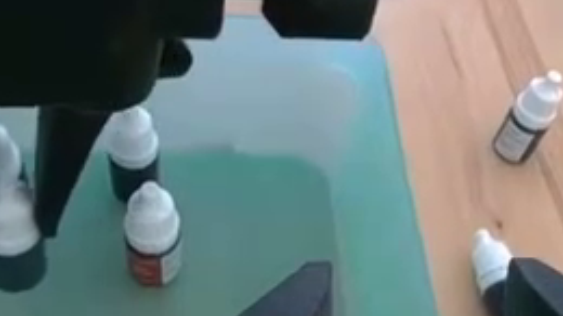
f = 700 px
distance from camera to the spot at pixel (232, 68) (mm): 330
nearest pick (the spot at pixel (48, 37), the spot at pixel (109, 260)): spot at pixel (48, 37)
the spot at pixel (555, 224) distance to camera (mm): 301
larger camera distance the spot at pixel (522, 150) or the spot at pixel (172, 286): spot at pixel (522, 150)
real distance the spot at pixel (522, 150) to the spot at pixel (555, 224) (mm): 36
the spot at pixel (128, 262) observed depth (mm): 257
